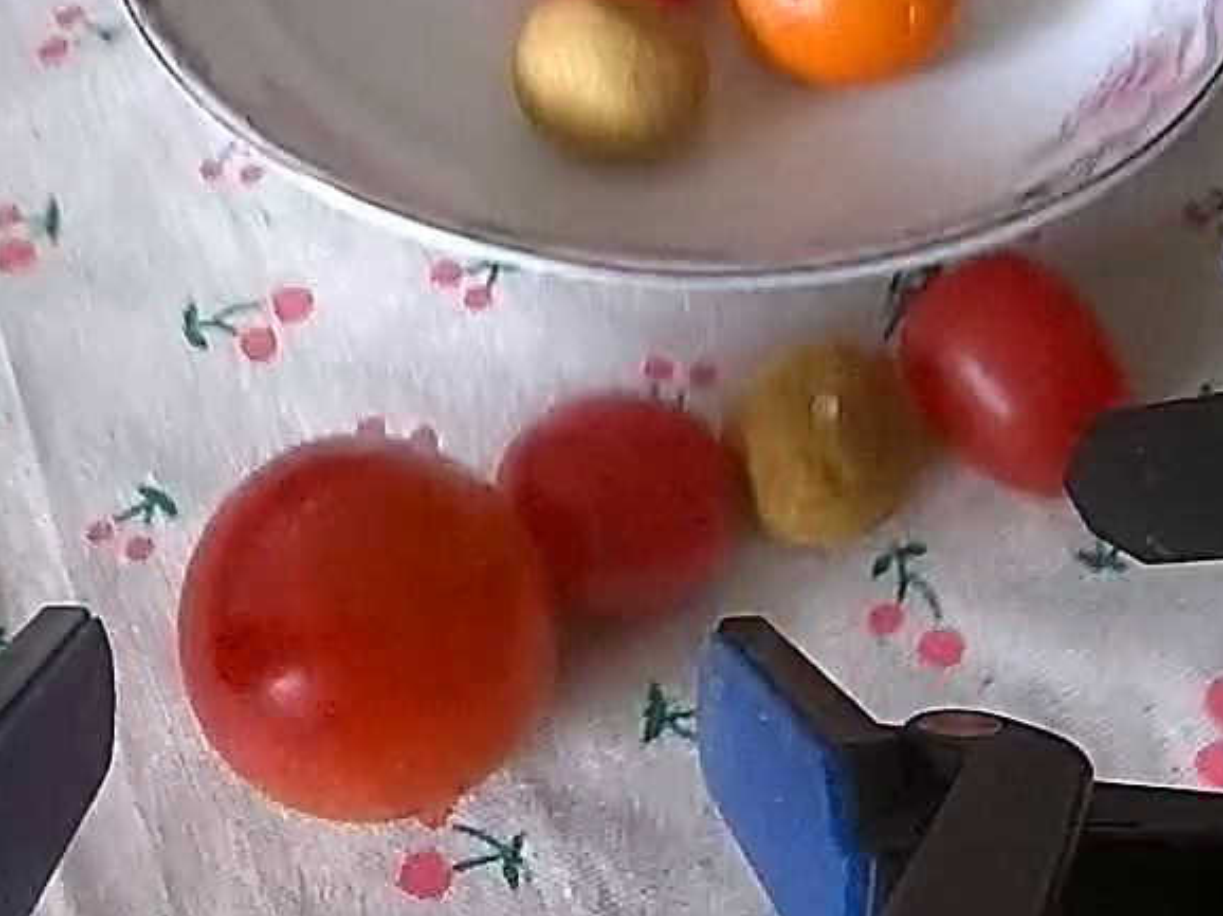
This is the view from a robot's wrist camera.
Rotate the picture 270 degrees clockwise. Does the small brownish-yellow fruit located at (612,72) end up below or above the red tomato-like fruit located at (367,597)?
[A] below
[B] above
B
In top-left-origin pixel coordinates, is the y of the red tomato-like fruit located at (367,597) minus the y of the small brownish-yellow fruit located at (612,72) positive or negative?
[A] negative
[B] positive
B
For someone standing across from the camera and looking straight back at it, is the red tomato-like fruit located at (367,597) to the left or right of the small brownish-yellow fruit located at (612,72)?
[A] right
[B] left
A
